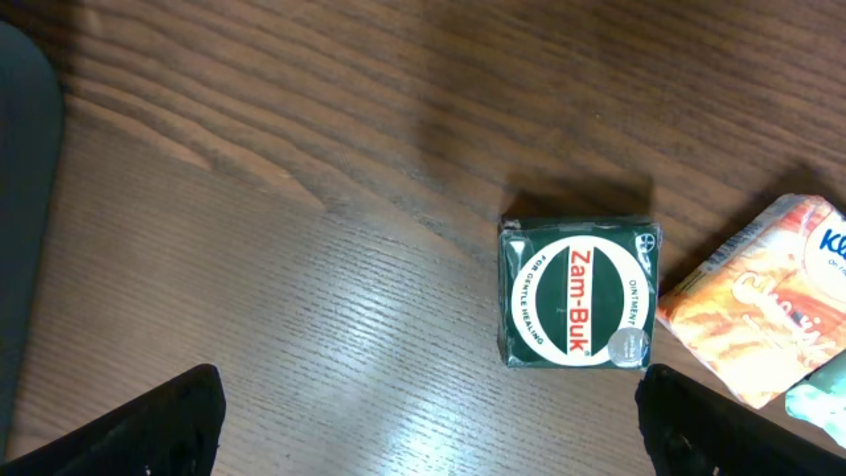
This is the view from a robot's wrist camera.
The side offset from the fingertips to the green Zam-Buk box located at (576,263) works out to 6.1 cm right.
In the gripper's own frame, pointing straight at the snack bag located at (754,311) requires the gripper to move down.
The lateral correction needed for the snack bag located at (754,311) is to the right.
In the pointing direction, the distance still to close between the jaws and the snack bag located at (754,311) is 6.7 cm.
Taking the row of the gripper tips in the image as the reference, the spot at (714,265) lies above it.
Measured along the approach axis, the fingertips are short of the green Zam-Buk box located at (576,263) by 8.0 cm.
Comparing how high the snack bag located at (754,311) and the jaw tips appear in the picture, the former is higher.
